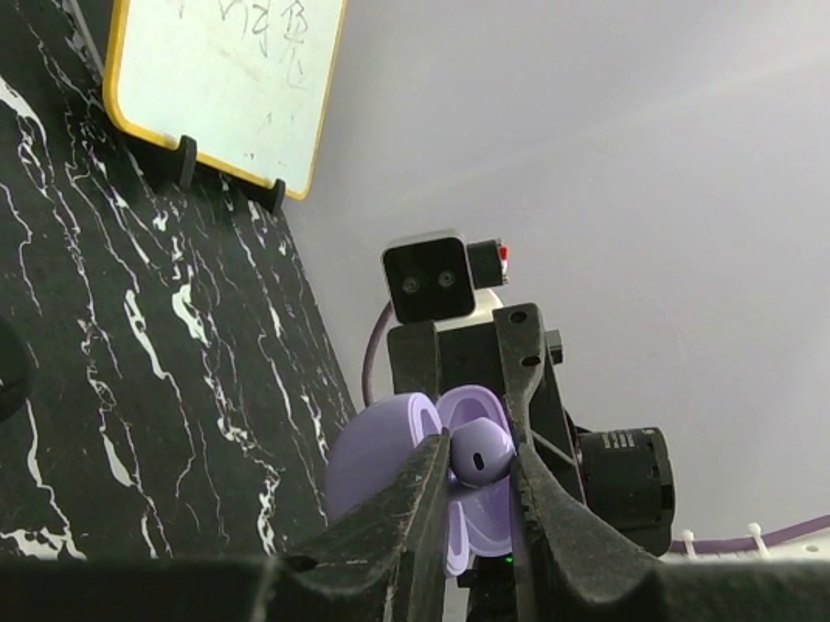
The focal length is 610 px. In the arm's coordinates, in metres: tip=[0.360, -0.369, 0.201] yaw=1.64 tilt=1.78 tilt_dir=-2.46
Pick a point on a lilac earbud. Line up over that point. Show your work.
Lilac earbud: at (481, 445)
Spot straight below the gripper: (477, 453)
Error right in the picture ~ -0.002 m
Error up in the picture ~ -0.004 m
Picture right, in the arm's axes = (cos(yaw), sin(yaw)) = (cos(1.64), sin(1.64)) = (-0.069, 0.998)
Picture up, in the arm's axes = (-sin(yaw), cos(yaw)) = (-0.998, -0.069)
Move = error right * picture right + error up * picture up = -0.002 * (-0.069, 0.998) + (-0.004) * (-0.998, -0.069) = (0.004, -0.002) m
Target = tip + move = (0.360, -0.369) + (0.004, -0.002) = (0.364, -0.371) m
Distance to move = sqrt(0.004**2 + (-0.002)**2) = 0.004 m
Lined up already (within 0.02 m)? 0.004 < 0.02, so yes
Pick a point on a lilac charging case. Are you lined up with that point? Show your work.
Lilac charging case: at (377, 441)
Spot straight below the gripper: (477, 453)
Error right in the picture ~ -0.011 m
Error up in the picture ~ 0.002 m
Picture right, in the arm's axes = (cos(yaw), sin(yaw)) = (cos(1.64), sin(1.64)) = (-0.069, 0.998)
Picture up, in the arm's axes = (-sin(yaw), cos(yaw)) = (-0.998, -0.069)
Move = error right * picture right + error up * picture up = -0.011 * (-0.069, 0.998) + 0.002 * (-0.998, -0.069) = (-0.001, -0.011) m
Target = tip + move = (0.360, -0.369) + (-0.001, -0.011) = (0.359, -0.380) m
Distance to move = sqrt((-0.001)**2 + (-0.011)**2) = 0.011 m
Lined up (within 0.02 m)? 0.011 < 0.02, so yes
